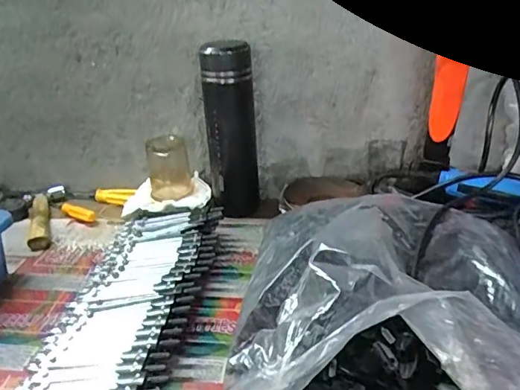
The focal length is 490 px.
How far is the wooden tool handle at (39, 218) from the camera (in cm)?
66.2
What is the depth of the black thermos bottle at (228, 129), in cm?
63.9
